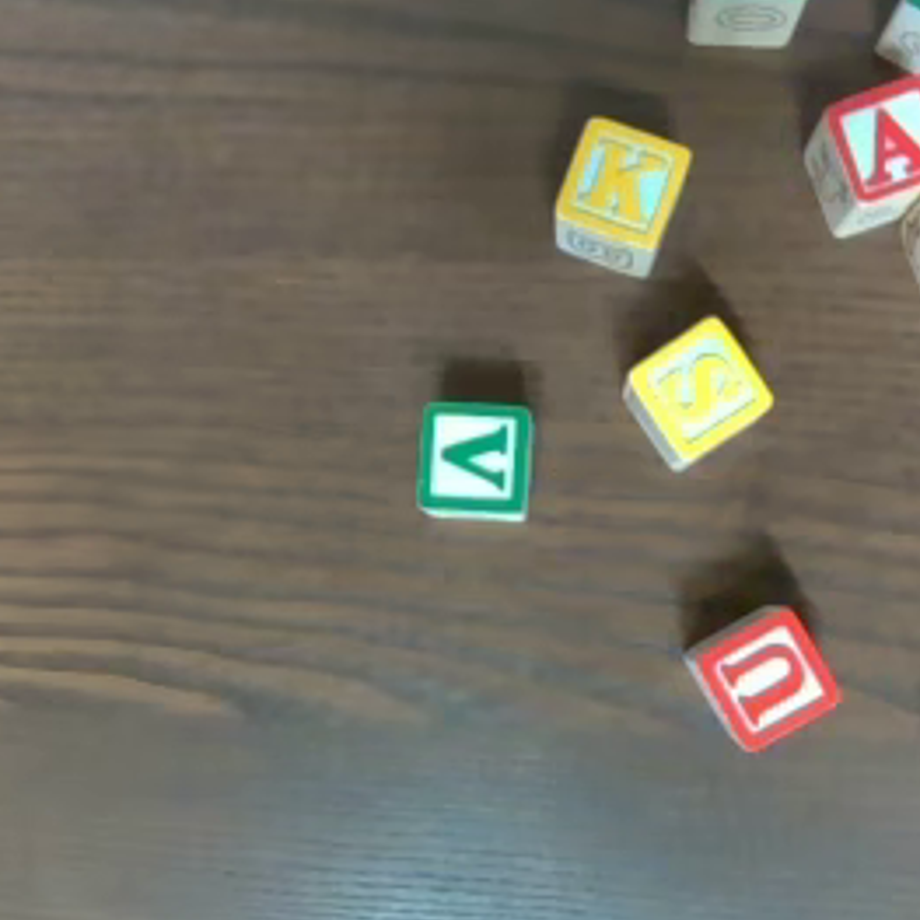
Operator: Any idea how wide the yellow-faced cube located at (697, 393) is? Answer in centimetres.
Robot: 3.4cm
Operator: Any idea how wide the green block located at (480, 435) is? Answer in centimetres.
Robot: 3.0cm
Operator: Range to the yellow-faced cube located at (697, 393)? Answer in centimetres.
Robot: 31.2cm
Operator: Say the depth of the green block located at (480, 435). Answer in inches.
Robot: 12.5in
